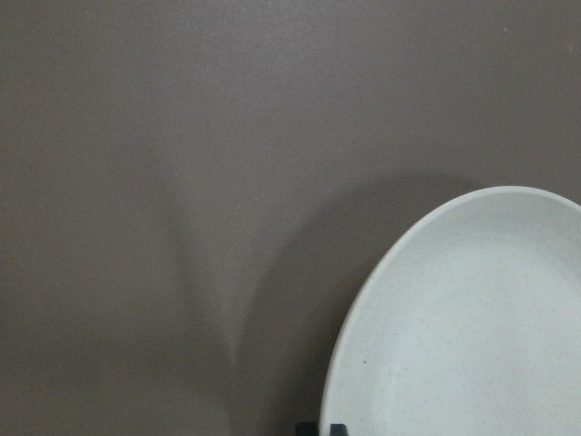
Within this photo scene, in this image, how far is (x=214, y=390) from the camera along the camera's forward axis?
164 mm

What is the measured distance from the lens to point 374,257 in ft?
0.635

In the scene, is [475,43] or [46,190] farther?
[475,43]

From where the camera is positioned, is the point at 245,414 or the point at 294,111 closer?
the point at 245,414

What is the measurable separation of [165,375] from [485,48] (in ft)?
0.743

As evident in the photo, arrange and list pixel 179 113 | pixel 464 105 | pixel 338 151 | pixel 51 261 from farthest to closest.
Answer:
pixel 464 105 > pixel 338 151 > pixel 179 113 > pixel 51 261

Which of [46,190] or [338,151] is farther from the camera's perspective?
[338,151]

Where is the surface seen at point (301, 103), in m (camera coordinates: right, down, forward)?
(0.005, -0.051, 0.190)

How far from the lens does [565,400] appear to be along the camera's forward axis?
0.687ft

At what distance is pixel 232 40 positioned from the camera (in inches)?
7.17

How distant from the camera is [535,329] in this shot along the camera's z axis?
208 millimetres

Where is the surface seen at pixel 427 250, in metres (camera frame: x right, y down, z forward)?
(0.060, 0.014, 0.187)

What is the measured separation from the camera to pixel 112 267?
6.16 inches

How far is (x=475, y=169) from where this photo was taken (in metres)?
0.220

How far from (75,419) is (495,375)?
177 mm

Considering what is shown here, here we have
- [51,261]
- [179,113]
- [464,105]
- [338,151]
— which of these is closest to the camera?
[51,261]

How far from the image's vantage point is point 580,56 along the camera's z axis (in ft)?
0.844

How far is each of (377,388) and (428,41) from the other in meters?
0.170

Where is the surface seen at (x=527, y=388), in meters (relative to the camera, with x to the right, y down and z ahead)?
(0.113, 0.082, 0.202)

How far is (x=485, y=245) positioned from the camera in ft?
0.654

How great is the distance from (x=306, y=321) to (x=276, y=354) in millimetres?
18

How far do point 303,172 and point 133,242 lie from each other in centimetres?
7.6

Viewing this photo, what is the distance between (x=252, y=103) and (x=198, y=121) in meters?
0.025
